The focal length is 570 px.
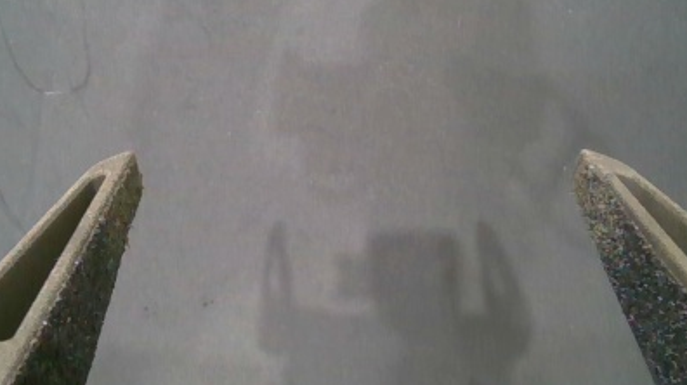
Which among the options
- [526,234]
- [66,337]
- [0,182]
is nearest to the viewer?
[66,337]

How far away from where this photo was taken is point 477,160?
10.99 inches

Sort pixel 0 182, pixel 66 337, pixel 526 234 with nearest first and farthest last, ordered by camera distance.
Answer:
pixel 66 337, pixel 526 234, pixel 0 182

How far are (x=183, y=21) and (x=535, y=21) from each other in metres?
0.179

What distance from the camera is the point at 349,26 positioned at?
28.8cm

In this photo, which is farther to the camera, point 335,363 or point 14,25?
point 14,25

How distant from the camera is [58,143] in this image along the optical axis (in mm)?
295

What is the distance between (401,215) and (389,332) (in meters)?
0.057

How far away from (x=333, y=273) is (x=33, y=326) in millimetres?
210

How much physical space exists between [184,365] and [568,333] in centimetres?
18.8

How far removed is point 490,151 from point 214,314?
0.160 meters

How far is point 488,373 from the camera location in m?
0.273

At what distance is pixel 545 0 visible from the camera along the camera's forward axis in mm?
282

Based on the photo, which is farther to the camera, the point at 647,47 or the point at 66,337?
the point at 647,47

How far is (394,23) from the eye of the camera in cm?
28.6

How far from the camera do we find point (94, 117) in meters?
0.294

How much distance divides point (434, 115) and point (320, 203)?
0.235 ft

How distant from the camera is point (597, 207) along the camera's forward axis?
11.9 centimetres

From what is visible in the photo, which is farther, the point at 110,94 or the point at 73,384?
the point at 110,94

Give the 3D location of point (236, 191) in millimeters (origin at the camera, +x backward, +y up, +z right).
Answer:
(-287, 0, -55)

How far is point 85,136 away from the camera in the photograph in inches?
11.57

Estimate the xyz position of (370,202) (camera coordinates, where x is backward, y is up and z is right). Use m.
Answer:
(-0.282, -0.005, 0.013)

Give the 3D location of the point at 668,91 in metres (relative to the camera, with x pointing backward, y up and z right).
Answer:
(-0.275, 0.048, 0.153)
